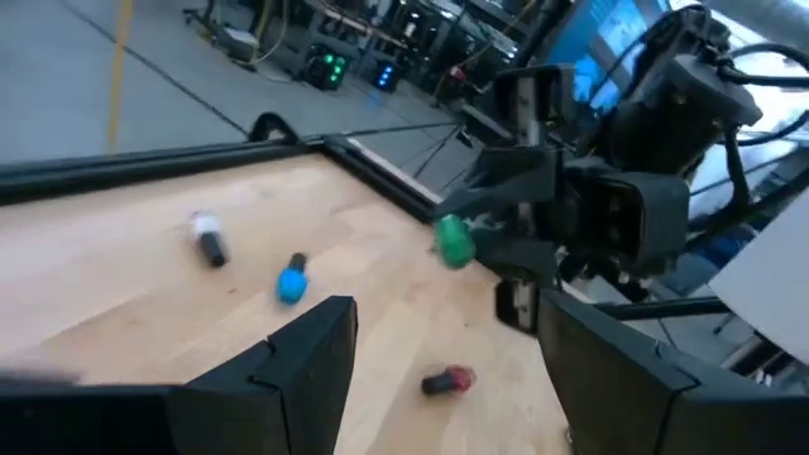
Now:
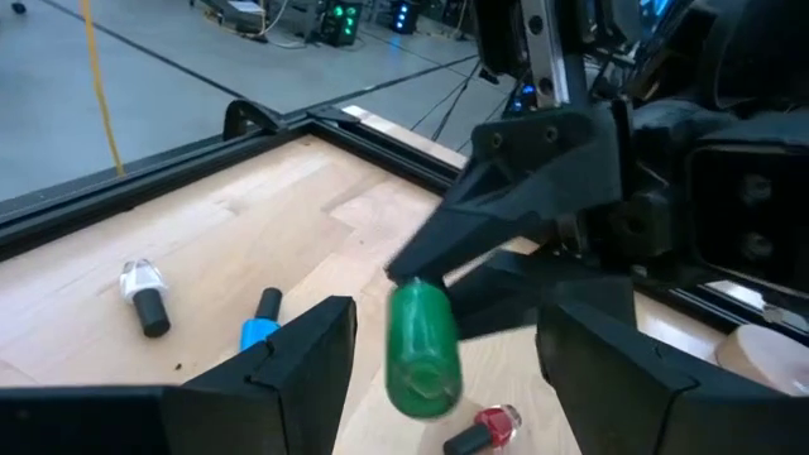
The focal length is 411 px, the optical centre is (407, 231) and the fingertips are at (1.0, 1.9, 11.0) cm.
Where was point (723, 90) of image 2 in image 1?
[618, 156]
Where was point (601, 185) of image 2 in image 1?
[545, 190]
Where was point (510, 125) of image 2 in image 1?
[505, 152]
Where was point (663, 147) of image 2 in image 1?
[578, 177]
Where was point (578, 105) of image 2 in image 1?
[540, 148]
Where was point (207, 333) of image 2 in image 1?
[251, 274]
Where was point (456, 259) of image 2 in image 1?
[470, 211]
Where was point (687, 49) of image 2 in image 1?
[604, 127]
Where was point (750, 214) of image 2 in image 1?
[613, 217]
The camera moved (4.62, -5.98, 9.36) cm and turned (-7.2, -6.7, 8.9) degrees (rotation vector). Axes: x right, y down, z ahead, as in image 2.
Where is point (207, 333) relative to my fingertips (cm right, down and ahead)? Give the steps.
Match in image 1: (251, 274)
Lens distortion: small
Corrected for the turn = (251, 274) rotated by (7.2, 6.7, -8.9) degrees = (309, 241)
Disparity in x = 309 − 207 = 102 px
Pixels from centre = 309 − 407 = -98 px
Depth = (focal length × move right − pixels from centre × move ahead) / disparity = (411 × 4.62 − (-98) × 9.36) / 102 = (1898.82 − (-917.28)) / 102 = 2816.1 / 102 = 27.6 cm
Right of the camera = (x − centre x) × depth / focal length = (207 − 407) × 27.6 / 411 = -13.4 cm
Down from the camera = (y − centre y) × depth / focal length = (333 − 231) × 27.6 / 411 = 6.8 cm
From the fingertips = (right, down, depth) − fingertips = (-13.4, 6.8, 27.6) − (1.0, 1.9, 11.0) = (-14.4, 4.9, 16.6) cm
Is that point where the fingertips would close? no
